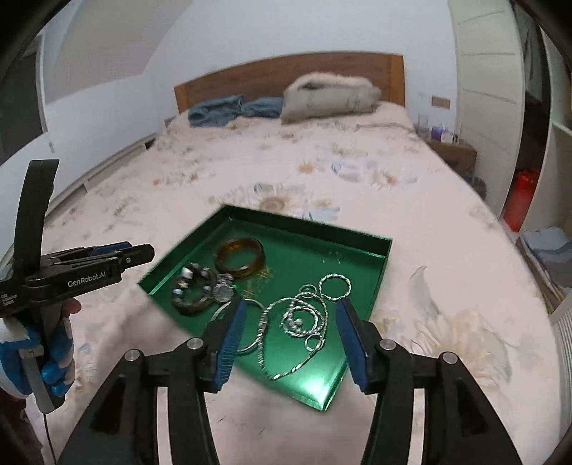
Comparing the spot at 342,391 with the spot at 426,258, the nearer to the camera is the spot at 342,391.
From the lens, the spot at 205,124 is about 49.4 inches away.
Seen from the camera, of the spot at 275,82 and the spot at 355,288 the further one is the spot at 275,82.
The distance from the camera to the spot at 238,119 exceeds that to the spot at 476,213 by 35.2 inches.
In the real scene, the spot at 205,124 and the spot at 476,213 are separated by 60.2 inches, point to point.
